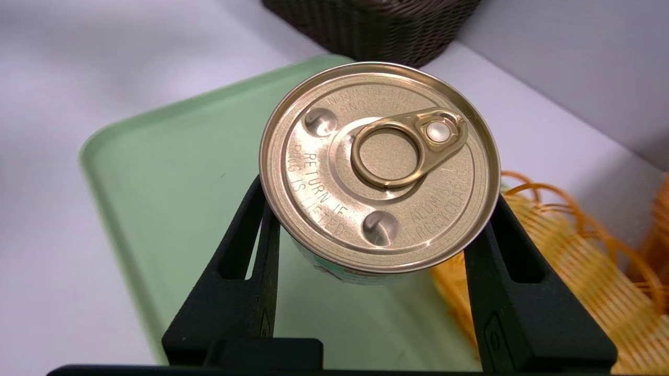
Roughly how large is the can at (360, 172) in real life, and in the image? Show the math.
Actual span ~ 6.7 cm
Endpoints: (266, 196), (493, 140)
Apparent span = sqrt((493 - 266)**2 + (196 - 140)**2) = 234 px
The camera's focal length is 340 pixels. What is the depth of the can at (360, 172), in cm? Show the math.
Distance from the camera = focal length * actual span / apparent span = 340 * 6.7 / 234 = 9.7 cm
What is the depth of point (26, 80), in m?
0.33
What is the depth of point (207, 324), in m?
0.07
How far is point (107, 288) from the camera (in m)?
0.21
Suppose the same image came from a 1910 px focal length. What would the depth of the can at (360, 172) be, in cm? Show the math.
Distance from the camera = focal length * actual span / apparent span = 1910 * 6.7 / 234 = 54.7 cm
